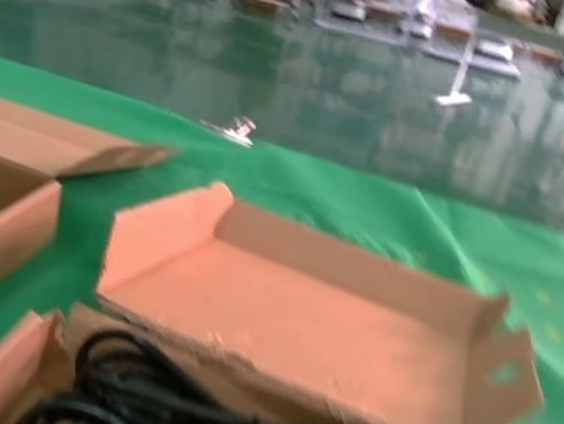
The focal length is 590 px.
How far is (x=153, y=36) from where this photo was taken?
372.1cm

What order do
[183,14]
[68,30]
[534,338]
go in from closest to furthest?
1. [534,338]
2. [68,30]
3. [183,14]

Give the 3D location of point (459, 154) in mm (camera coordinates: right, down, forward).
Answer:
(873, -284, 2981)

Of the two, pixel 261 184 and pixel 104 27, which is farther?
pixel 104 27

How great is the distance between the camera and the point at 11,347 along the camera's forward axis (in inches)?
11.31

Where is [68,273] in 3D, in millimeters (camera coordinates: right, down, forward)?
(-157, 46, 426)

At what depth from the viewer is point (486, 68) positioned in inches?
176.36

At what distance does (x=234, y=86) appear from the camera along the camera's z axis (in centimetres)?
324.6

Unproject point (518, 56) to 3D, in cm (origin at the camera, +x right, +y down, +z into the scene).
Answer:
(188.0, -124.2, 481.5)

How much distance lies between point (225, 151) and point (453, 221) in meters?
0.265

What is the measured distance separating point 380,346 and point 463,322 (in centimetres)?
8.6

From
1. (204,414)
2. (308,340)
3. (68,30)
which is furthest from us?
(68,30)

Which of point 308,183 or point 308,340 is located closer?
point 308,340

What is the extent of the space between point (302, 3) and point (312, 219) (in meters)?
4.858

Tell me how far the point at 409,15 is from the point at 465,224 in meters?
4.507

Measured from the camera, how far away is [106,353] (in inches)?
12.86

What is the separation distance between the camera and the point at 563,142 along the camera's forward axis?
3423 mm

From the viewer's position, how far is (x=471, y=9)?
3030 millimetres

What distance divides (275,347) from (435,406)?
0.104 metres

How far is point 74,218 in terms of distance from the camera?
49.0 centimetres

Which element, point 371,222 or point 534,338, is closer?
point 534,338

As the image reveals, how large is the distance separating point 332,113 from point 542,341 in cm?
273.2

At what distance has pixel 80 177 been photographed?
54.5cm
